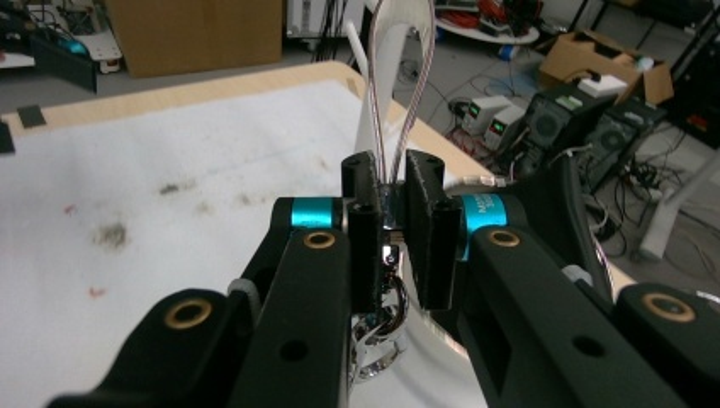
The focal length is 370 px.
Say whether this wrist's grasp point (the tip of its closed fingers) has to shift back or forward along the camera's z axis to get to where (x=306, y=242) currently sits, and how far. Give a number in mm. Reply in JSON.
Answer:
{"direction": "back", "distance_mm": 37}

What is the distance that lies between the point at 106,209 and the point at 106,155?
0.08 metres

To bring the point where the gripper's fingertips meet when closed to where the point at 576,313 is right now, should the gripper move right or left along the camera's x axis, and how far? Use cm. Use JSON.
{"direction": "right", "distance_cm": 2.4}

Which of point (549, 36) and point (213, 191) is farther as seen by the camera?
point (549, 36)

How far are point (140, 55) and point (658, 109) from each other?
2216 mm

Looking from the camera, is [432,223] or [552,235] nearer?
[432,223]

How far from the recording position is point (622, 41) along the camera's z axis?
266.6 cm

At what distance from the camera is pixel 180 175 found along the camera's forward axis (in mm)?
370

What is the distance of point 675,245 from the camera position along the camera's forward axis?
55.93 inches

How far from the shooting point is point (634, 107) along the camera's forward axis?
1.48m

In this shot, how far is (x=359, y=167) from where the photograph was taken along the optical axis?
0.11m

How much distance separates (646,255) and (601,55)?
1.46m

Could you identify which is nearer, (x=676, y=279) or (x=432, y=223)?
(x=432, y=223)

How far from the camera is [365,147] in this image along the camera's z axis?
0.30 m

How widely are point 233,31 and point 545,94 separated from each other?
56.14 inches

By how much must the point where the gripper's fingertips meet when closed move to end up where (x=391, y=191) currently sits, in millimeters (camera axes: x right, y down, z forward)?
(1, -10, 3)

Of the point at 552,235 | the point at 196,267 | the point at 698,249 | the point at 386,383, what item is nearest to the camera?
the point at 552,235

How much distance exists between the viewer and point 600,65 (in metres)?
2.06

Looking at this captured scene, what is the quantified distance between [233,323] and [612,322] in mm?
62

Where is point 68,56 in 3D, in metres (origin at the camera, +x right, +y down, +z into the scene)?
(-0.189, -0.095, 0.237)

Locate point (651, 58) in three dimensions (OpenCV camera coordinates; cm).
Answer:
(166.3, -82.5, 208.8)

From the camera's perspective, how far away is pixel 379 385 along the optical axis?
25.2cm

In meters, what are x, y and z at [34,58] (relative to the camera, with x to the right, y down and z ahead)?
(-0.212, -0.094, 0.239)

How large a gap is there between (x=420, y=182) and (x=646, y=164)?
6.803 ft

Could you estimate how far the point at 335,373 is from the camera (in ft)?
0.15

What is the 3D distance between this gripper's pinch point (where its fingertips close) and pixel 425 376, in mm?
181

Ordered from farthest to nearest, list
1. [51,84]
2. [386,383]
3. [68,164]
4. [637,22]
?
[637,22]
[51,84]
[68,164]
[386,383]
